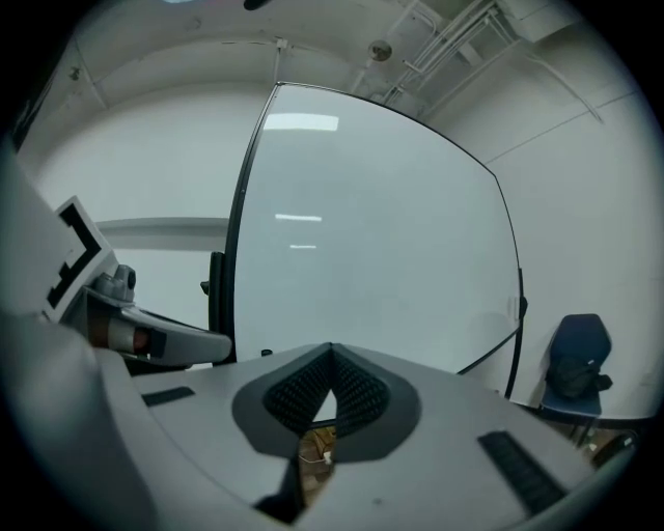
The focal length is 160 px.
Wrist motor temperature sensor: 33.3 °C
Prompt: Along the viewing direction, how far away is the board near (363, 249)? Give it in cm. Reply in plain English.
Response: Close to 29.4 cm.

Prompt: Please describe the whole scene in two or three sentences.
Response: A large, blank whiteboard with a dark frame stands in a room with white walls and pipes along the ceiling. A dark blue chair holding a dark item stands to the right. Grey gripper parts fill the foreground, and a black-and-white patterned marker is visible on the left.

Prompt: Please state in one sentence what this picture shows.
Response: The picture is a wide-angle view over a grey gripper towards a large blank whiteboard in a white-walled room, with a dark chair to the right.

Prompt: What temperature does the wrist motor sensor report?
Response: The wrist motor sensor reports a temperature of 33.3 °C.

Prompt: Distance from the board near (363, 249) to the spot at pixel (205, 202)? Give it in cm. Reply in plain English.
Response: approx 92.7 cm

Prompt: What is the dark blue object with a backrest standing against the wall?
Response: A chair.

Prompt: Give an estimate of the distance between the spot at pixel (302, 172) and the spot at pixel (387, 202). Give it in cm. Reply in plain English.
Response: That's roughly 19.2 cm.

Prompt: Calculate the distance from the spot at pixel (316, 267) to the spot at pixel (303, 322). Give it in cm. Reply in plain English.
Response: Roughly 9.5 cm in a straight line.

